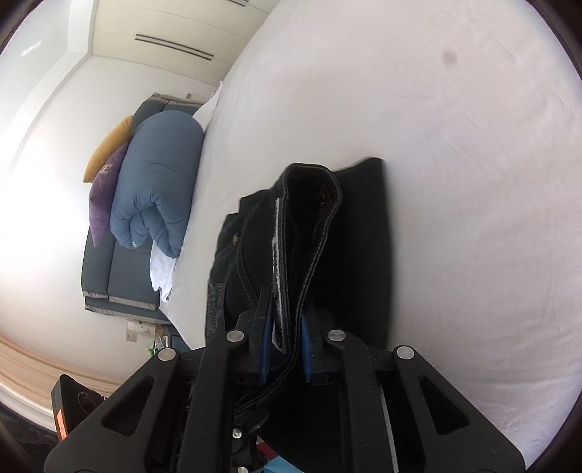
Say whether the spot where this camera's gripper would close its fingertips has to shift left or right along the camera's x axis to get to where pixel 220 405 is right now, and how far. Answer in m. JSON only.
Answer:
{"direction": "left", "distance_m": 0.019}

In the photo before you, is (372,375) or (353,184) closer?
(372,375)

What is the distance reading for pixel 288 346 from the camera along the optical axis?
0.097 m

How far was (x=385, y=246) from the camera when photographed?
0.463 ft

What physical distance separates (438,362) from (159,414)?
13.5 cm

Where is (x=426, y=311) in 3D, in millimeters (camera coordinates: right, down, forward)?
(80, 41, 110)

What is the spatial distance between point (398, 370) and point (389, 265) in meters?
0.087

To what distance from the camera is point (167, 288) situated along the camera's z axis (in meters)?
1.100

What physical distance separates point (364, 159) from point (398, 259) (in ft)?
0.282

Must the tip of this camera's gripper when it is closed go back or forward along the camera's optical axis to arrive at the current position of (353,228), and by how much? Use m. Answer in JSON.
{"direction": "forward", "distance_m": 0.030}

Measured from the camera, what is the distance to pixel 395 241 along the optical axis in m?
0.137

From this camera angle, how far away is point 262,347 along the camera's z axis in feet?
0.242

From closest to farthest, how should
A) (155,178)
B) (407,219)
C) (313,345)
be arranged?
(313,345)
(407,219)
(155,178)

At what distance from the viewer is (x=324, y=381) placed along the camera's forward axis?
0.067m

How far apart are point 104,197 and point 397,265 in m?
1.183

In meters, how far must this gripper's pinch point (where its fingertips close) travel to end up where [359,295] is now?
0.049

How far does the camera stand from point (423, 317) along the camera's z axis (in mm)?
111

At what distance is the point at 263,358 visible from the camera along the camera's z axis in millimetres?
69

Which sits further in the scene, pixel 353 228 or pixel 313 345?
pixel 353 228

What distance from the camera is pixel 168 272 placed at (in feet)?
3.545

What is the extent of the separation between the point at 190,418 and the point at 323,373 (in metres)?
0.045

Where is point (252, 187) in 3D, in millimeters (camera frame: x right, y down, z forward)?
(-61, -88, 356)

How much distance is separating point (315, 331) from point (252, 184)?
31.2cm

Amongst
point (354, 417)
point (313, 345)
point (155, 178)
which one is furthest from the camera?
point (155, 178)

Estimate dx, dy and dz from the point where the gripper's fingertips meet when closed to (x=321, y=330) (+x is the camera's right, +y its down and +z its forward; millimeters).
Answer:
(12, -1, -43)

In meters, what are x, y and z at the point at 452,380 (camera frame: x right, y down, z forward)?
(0.091, 0.078, 0.083)

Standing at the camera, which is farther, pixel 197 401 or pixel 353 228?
pixel 353 228
